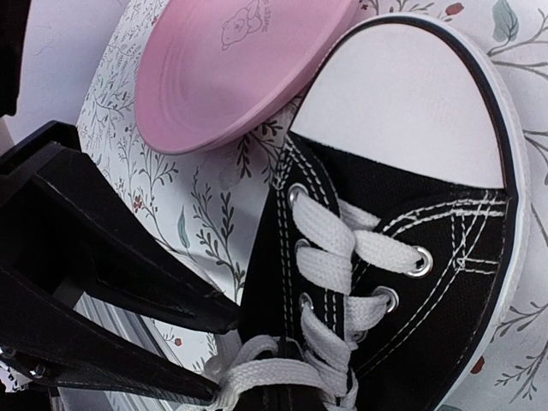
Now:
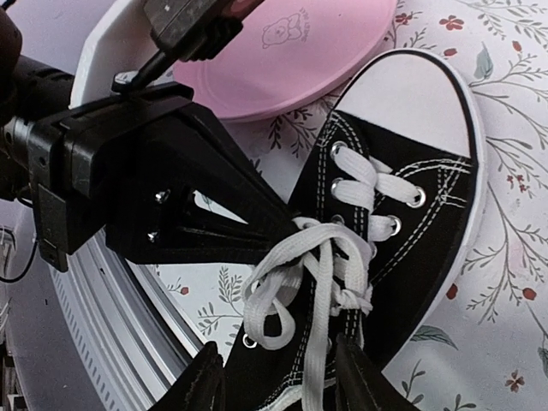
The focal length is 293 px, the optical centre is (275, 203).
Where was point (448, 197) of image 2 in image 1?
[468, 261]
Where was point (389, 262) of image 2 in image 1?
[383, 347]
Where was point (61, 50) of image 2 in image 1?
[49, 85]
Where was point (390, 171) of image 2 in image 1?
[376, 224]
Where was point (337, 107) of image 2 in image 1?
[292, 127]
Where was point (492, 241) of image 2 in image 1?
[537, 292]
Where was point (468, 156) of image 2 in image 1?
[501, 186]
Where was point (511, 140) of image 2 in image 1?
out of view
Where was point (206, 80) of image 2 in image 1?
[169, 101]
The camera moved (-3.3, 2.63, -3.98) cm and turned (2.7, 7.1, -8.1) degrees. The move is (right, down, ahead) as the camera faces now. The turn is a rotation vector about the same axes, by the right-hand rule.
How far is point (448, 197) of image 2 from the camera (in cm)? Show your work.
Same point in image 1: (468, 261)
Lens distortion: too large to triangulate
Estimated depth: about 10.6 cm
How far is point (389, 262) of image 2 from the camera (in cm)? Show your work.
Same point in image 1: (383, 347)
Lens distortion: too large to triangulate
Estimated depth: about 11.8 cm
